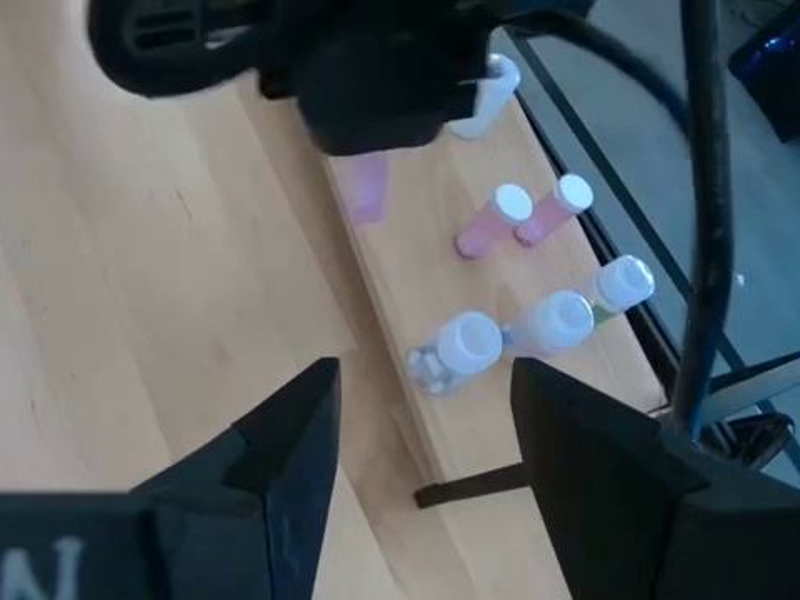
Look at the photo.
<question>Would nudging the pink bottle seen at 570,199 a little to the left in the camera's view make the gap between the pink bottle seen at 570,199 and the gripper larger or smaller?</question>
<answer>smaller</answer>
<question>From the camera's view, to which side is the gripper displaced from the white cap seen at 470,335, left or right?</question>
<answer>left</answer>
